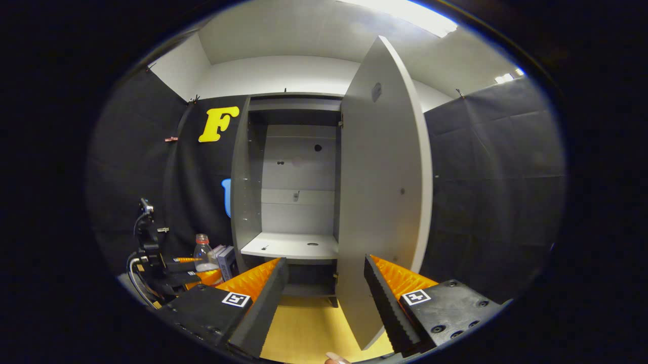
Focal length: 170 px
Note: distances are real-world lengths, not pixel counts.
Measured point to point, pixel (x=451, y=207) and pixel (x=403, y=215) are 0.883 metres apart.
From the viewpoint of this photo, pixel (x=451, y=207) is 0.739 metres away.
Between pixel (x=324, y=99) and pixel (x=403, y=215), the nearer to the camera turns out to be pixel (x=403, y=215).
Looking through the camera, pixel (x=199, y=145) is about 0.767 metres away.
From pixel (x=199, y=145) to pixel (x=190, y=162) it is 0.138 metres.
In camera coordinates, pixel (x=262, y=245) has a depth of 0.496 metres.
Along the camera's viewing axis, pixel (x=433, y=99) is 1.268 metres out.
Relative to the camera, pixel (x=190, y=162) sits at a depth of 0.740 metres.
